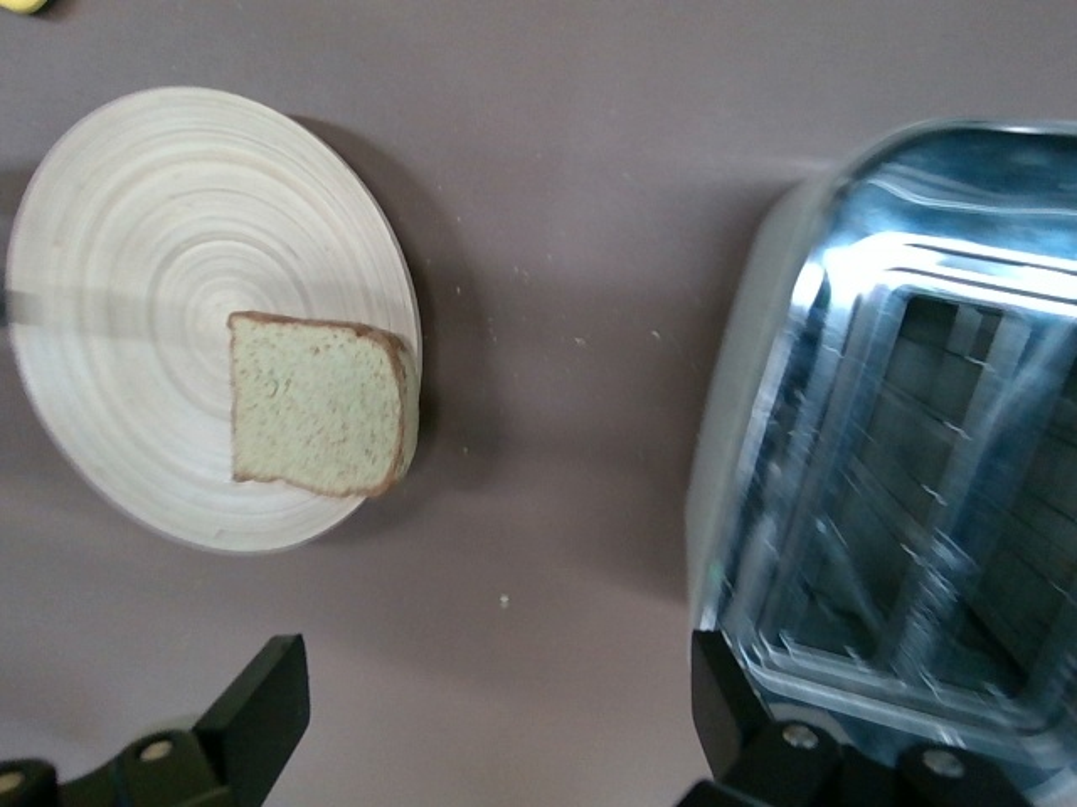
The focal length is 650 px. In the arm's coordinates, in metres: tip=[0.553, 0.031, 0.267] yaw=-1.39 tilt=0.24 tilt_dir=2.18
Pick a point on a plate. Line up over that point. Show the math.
Plate: at (133, 234)
Going straight down, the gripper lands at: (611, 410)
Offset right in the picture ≈ -0.327 m
Offset up in the picture ≈ 0.118 m
Picture right, in the arm's axes = (cos(yaw), sin(yaw)) = (cos(-1.39), sin(-1.39)) = (0.180, -0.984)
Picture up, in the arm's axes = (-sin(yaw), cos(yaw)) = (0.984, 0.180)
Move = offset right × picture right + offset up × picture up = -0.327 × (0.180, -0.984) + 0.118 × (0.984, 0.180) = (0.057, 0.343) m
New position = tip + move = (0.553, 0.031) + (0.057, 0.343) = (0.610, 0.374) m
Length of the move = √(0.057² + 0.343²) = 0.348 m
Lined up before moving (within 0.02 m)? 0.348 ≥ 0.02, so no
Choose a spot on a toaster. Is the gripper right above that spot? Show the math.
Toaster: at (907, 471)
Going straight down, the gripper lands at: (611, 410)
Offset right in the picture ≈ 0.127 m
Offset up in the picture ≈ 0.016 m, ignoring height (the point only appears below the landing spot because of the viewpoint)
Picture right, in the arm's axes = (cos(yaw), sin(yaw)) = (cos(-1.39), sin(-1.39)) = (0.180, -0.984)
Picture up, in the arm's axes = (-sin(yaw), cos(yaw)) = (0.984, 0.180)
Move = offset right × picture right + offset up × picture up = 0.127 × (0.180, -0.984) + 0.016 × (0.984, 0.180) = (0.039, -0.122) m
New position = tip + move = (0.553, 0.031) + (0.039, -0.122) = (0.592, -0.091) m
Length of the move = √(0.039² + (-0.122)²) = 0.128 m
Lined up (within 0.02 m)? 0.128 ≥ 0.02, so no
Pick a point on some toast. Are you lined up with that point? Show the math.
Toast: at (318, 406)
Going straight down, the gripper lands at: (611, 410)
Offset right in the picture ≈ -0.188 m
Offset up in the picture ≈ 0.005 m
Picture right, in the arm's axes = (cos(yaw), sin(yaw)) = (cos(-1.39), sin(-1.39)) = (0.180, -0.984)
Picture up, in the arm's axes = (-sin(yaw), cos(yaw)) = (0.984, 0.180)
Move = offset right × picture right + offset up × picture up = -0.188 × (0.180, -0.984) + 0.005 × (0.984, 0.180) = (-0.029, 0.186) m
New position = tip + move = (0.553, 0.031) + (-0.029, 0.186) = (0.524, 0.217) m
Length of the move = √((-0.029)² + 0.186²) = 0.188 m
Lined up (within 0.02 m)? 0.188 ≥ 0.02, so no
